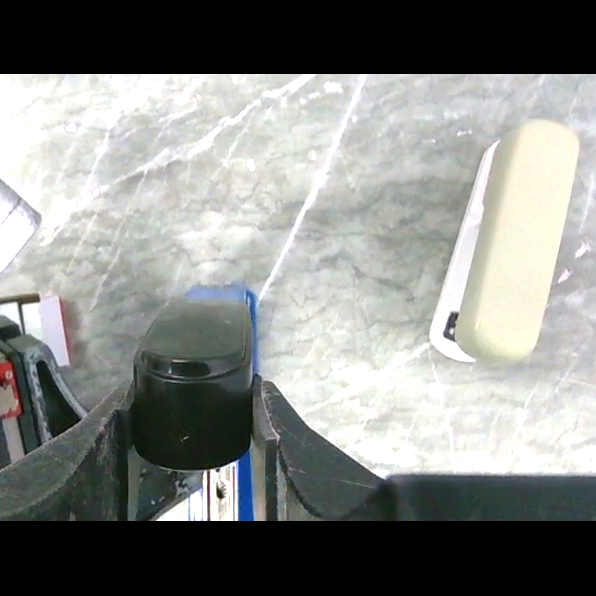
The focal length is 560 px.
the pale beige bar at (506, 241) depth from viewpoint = 0.24 metres
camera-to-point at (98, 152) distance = 0.27 metres
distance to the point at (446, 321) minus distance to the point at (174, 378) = 0.16 metres
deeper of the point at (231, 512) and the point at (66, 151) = the point at (66, 151)
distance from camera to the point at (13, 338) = 0.19 metres
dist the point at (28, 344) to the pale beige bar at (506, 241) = 0.19 metres
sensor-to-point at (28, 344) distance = 0.18 metres
